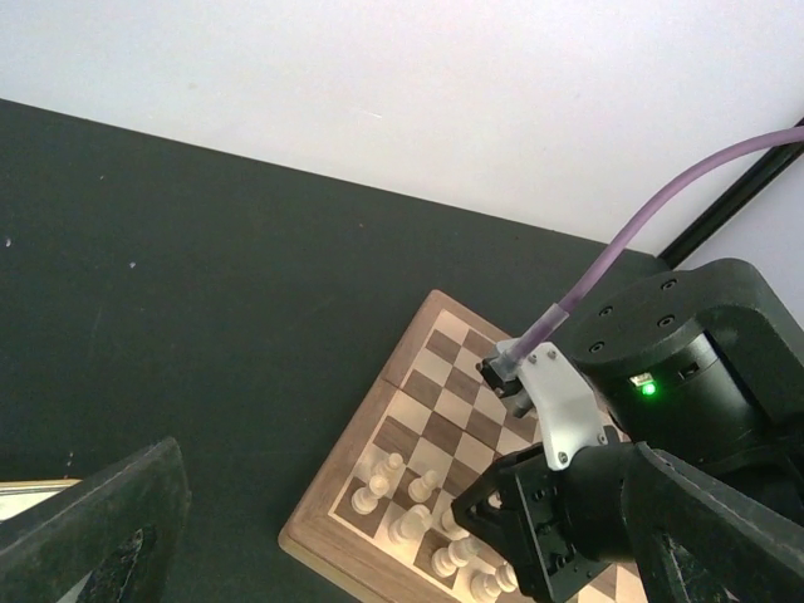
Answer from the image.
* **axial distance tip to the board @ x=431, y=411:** 24.9 centimeters
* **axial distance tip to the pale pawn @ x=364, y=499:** 15.7 centimeters
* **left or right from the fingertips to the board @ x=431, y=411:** right
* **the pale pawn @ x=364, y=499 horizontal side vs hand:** left
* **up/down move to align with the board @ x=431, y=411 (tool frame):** 17.6 centimeters down
